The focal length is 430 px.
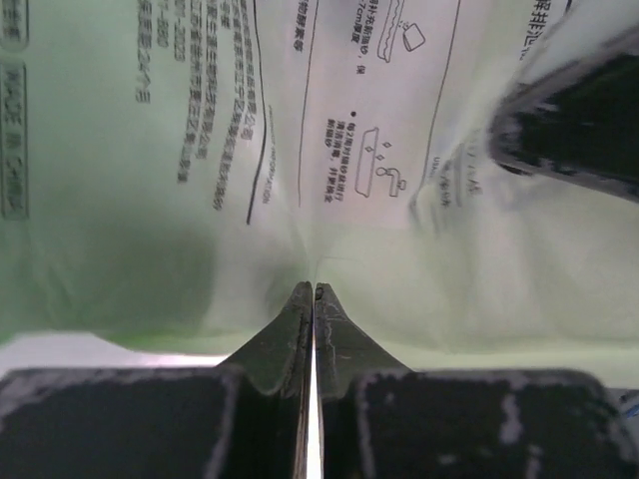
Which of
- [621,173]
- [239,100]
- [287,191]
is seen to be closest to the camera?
[621,173]

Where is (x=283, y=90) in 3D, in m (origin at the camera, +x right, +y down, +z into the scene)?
(-0.012, -0.050, 0.144)

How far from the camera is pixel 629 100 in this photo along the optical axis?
0.075 meters

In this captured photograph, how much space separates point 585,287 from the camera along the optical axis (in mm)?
163

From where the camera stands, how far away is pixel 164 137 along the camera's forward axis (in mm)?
128

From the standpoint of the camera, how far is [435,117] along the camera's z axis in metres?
0.160

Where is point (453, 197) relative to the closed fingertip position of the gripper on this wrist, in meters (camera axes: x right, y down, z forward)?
(0.054, -0.035, 0.016)

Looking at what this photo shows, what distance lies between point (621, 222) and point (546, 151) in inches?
3.89

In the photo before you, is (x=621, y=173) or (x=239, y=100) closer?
(x=621, y=173)

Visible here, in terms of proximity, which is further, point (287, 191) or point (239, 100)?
point (287, 191)

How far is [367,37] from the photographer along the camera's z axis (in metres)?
0.148

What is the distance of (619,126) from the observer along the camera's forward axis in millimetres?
77

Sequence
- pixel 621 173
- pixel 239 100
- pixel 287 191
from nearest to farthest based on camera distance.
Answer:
pixel 621 173, pixel 239 100, pixel 287 191

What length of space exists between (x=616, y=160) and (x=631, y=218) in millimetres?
97

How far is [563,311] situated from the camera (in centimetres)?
16.6

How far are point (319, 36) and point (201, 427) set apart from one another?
0.451 ft

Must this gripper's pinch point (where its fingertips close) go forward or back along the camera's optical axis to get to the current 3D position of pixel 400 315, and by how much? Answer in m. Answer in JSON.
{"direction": "forward", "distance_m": 0.021}

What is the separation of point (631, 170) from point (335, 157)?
9.5 centimetres

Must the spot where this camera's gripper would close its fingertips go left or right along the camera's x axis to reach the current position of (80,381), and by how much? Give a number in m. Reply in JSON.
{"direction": "left", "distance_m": 0.017}

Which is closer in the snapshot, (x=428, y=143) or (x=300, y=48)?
(x=300, y=48)

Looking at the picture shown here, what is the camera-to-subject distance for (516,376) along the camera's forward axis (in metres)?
0.034

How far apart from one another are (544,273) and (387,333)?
6.4 centimetres

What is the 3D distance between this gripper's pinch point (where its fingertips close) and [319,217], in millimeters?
30

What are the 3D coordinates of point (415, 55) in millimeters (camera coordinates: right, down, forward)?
(34, -66, 153)

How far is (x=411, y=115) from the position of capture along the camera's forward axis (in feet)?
0.520

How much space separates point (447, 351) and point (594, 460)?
0.488ft

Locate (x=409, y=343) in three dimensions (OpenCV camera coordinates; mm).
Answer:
(36, 42, 171)
